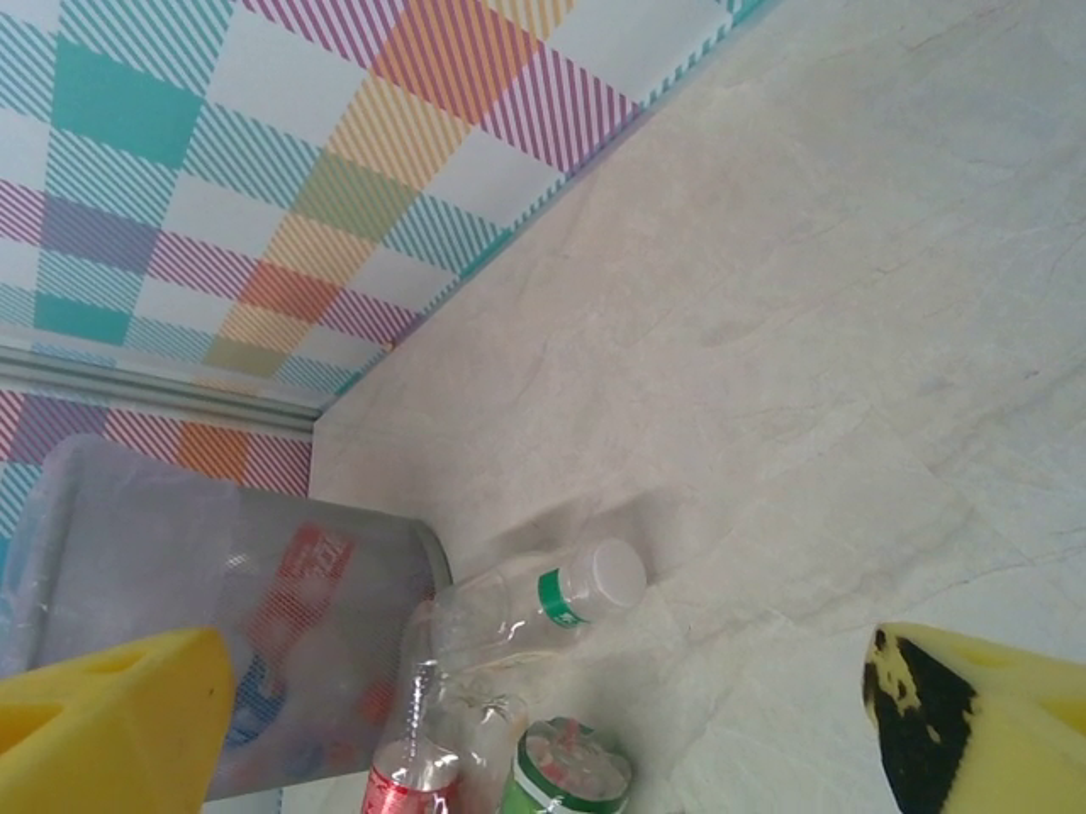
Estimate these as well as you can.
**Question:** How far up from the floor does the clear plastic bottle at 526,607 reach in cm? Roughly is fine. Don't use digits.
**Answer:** Five centimetres

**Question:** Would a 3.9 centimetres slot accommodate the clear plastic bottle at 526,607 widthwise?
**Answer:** No

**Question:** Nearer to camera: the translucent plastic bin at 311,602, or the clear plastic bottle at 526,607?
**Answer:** The clear plastic bottle

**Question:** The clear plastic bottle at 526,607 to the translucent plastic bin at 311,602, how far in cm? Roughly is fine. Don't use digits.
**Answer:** Eighteen centimetres

